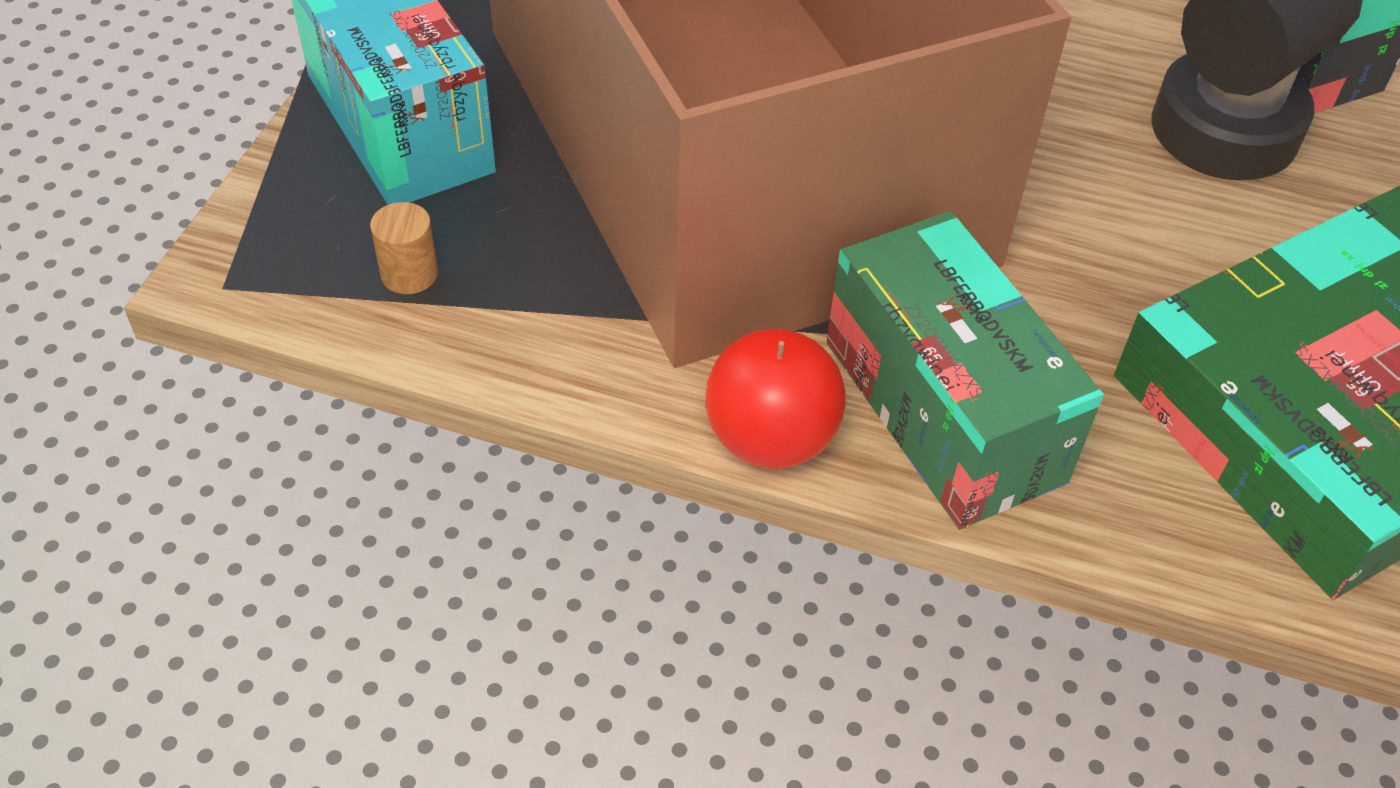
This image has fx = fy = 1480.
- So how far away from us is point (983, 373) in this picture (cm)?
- 68.7 cm
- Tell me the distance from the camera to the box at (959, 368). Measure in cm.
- 68.8 cm
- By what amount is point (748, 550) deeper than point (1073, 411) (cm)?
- 99.9 cm
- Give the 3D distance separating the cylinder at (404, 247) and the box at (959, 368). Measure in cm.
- 29.6 cm
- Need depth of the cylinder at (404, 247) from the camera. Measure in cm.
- 77.7 cm
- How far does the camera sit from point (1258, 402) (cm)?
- 70.8 cm
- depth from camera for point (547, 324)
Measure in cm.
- 79.4 cm
